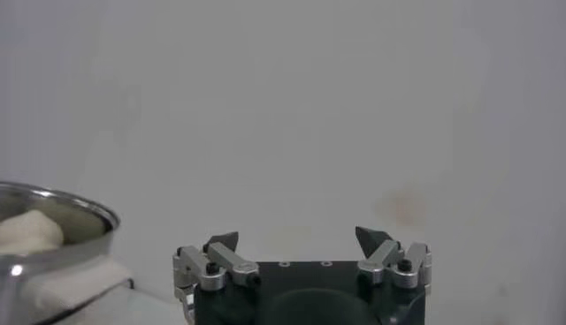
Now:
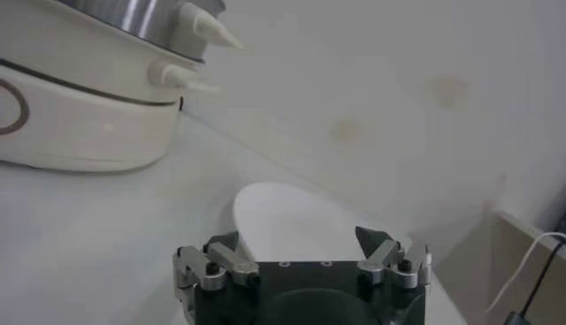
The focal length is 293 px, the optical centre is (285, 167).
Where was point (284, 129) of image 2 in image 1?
hidden
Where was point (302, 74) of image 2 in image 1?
[251, 223]
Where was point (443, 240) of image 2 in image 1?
out of view
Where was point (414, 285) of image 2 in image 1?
on the gripper
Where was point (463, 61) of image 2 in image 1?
[409, 174]
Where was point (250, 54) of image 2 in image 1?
[196, 213]
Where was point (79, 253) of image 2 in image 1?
out of view
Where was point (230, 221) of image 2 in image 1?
out of view
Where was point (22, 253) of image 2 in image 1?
out of view
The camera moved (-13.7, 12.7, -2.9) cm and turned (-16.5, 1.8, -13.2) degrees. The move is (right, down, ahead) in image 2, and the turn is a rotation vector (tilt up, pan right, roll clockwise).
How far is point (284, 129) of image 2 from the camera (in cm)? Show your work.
Same point in image 1: hidden, so can't triangulate
Depth ~ 67.9 cm
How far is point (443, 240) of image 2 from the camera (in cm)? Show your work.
Same point in image 1: out of view, so can't triangulate
Depth ~ 69.3 cm
